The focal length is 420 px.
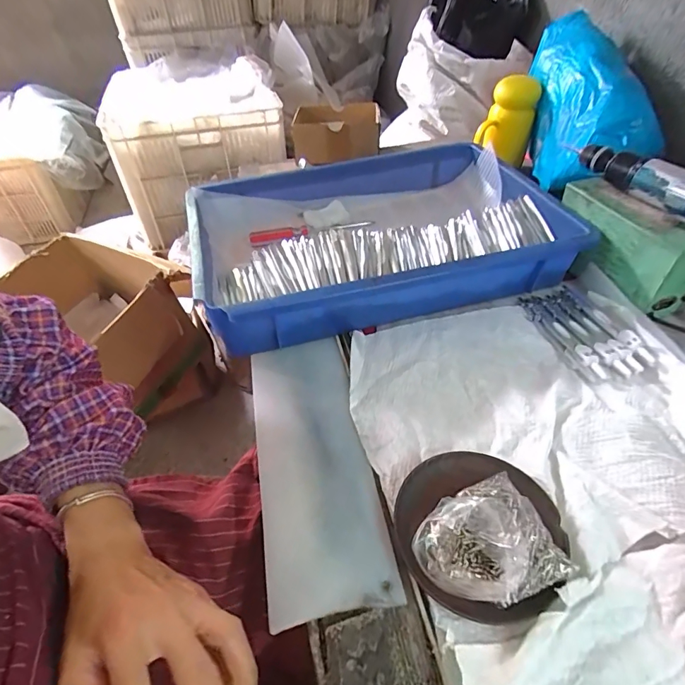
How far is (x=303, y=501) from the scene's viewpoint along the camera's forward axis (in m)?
0.324

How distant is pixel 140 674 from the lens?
0.222 metres

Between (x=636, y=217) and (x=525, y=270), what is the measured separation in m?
0.120

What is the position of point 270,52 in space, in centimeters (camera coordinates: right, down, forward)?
(-22.1, -89.2, 129.8)

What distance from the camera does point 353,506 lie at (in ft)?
1.031

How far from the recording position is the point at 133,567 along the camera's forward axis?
0.903ft

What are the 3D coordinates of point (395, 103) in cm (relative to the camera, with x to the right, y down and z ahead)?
(18.7, -84.9, 149.9)

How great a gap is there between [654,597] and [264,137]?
116.5 centimetres

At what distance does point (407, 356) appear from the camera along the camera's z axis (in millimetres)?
426

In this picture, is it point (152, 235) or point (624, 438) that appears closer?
point (624, 438)

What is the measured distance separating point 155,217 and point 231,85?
454mm

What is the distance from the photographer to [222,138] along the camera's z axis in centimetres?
105.2

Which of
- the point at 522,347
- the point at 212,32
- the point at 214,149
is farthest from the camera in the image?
the point at 212,32

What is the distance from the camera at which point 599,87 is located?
0.562 meters

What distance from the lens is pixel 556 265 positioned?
1.508 feet

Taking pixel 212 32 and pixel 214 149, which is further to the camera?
pixel 212 32

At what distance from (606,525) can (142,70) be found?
5.409ft

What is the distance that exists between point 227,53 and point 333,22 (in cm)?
37.8

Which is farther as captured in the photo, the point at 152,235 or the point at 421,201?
the point at 152,235

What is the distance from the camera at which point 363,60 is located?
145.5 cm

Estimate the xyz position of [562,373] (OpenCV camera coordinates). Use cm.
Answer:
(20.9, 3.0, 40.0)

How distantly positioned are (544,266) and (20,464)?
0.504 meters

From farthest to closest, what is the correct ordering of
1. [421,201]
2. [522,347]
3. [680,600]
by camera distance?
[421,201] → [522,347] → [680,600]
